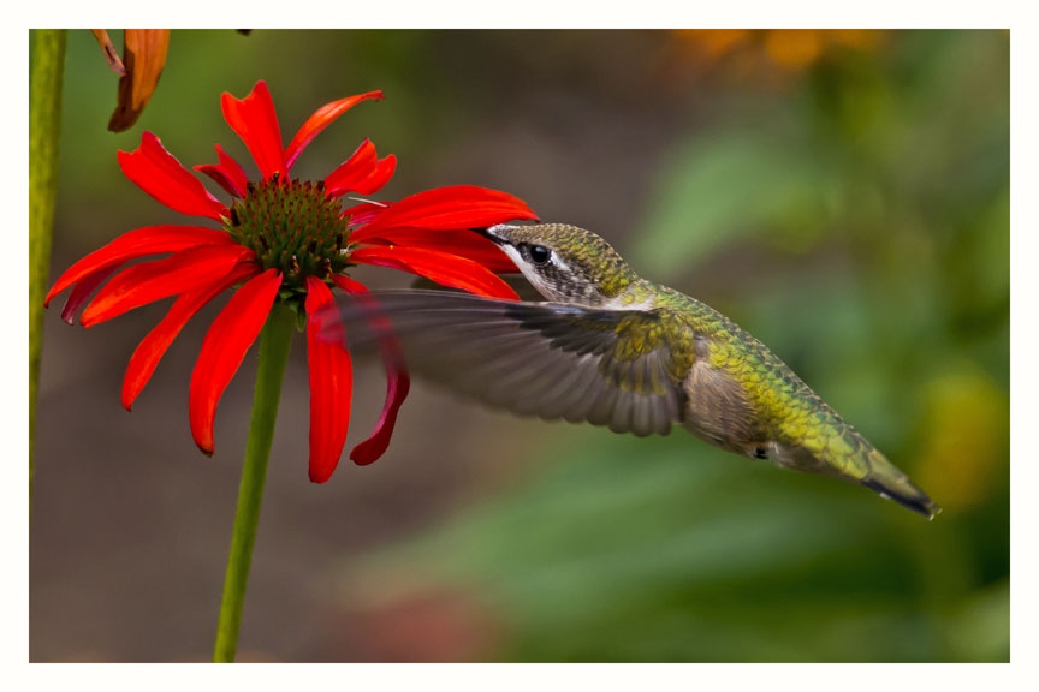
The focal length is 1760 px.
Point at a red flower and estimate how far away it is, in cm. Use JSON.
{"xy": [281, 262], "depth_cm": 24.2}
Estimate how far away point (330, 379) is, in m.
0.23
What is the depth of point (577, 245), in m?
0.25
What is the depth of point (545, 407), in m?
0.24
